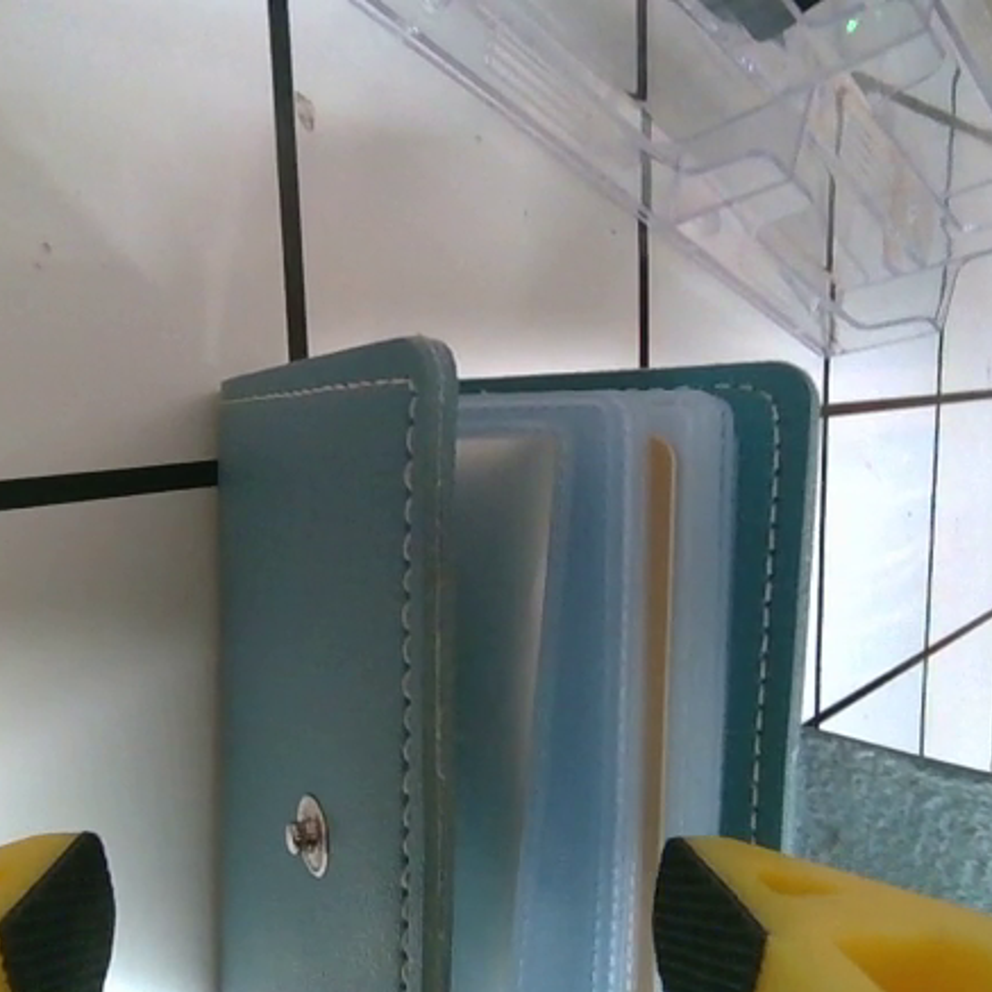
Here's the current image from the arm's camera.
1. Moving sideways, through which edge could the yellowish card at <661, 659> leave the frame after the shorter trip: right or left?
right
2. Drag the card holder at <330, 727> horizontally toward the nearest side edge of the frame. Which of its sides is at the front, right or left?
left
